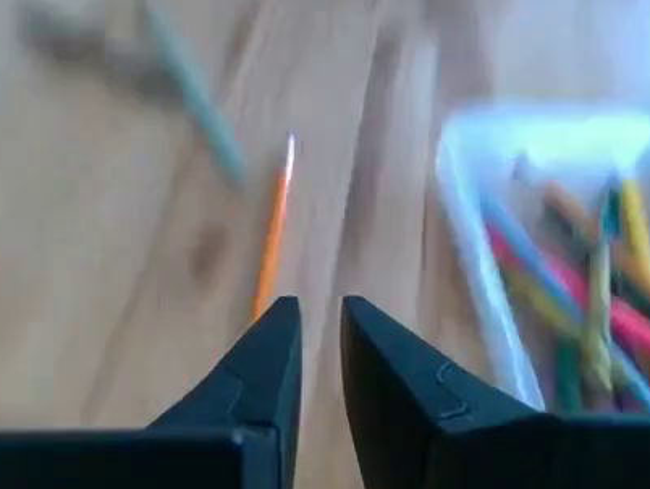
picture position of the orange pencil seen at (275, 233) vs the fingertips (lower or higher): higher
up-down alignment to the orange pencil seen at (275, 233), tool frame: down by 5 centimeters
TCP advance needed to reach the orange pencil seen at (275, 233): 16 centimeters
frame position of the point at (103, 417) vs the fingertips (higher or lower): lower
